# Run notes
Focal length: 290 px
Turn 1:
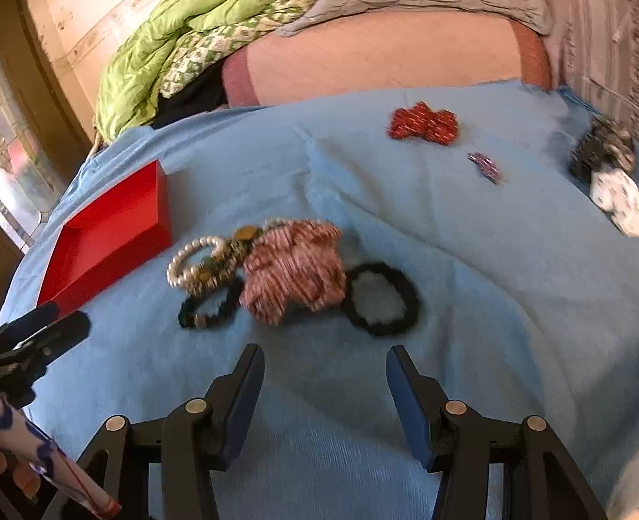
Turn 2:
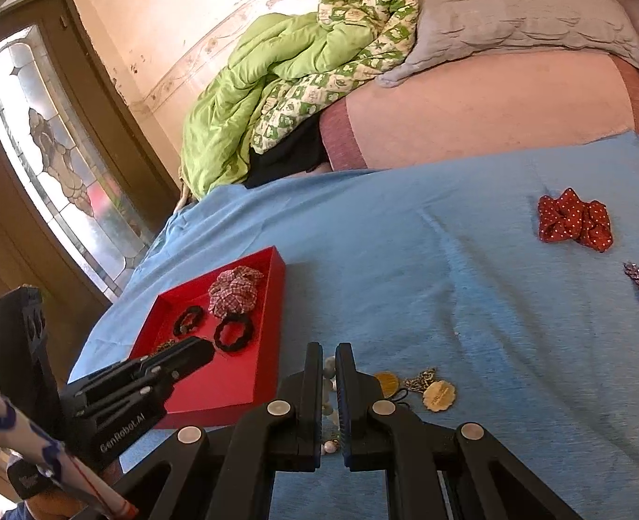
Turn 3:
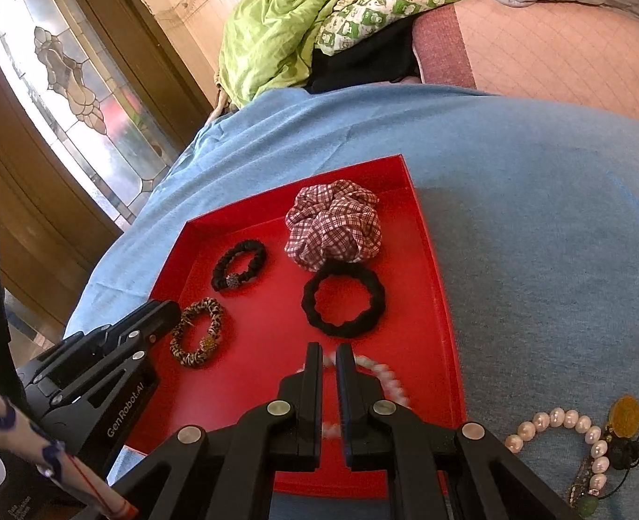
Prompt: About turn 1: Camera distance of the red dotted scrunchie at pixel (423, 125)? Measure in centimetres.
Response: 30.5cm.

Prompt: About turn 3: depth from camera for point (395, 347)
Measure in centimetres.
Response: Roughly 15.4cm from the viewpoint.

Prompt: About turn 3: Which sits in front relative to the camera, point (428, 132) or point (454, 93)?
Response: Point (428, 132), I think.

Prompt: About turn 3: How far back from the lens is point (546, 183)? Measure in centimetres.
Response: Depth: 18.5cm.

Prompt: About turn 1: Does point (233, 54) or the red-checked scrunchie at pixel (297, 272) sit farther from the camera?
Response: The more distant is point (233, 54).

